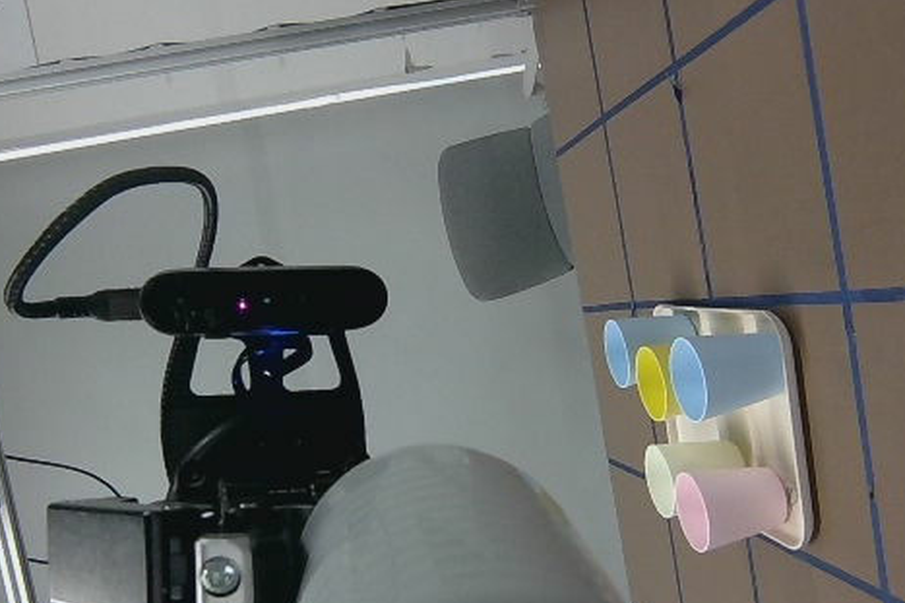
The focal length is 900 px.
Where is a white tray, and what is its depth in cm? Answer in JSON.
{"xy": [766, 427], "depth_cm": 84.5}
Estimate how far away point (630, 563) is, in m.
1.380
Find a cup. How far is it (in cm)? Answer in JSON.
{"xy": [727, 505], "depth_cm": 81.5}
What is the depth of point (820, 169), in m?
0.680
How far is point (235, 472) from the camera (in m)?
0.290
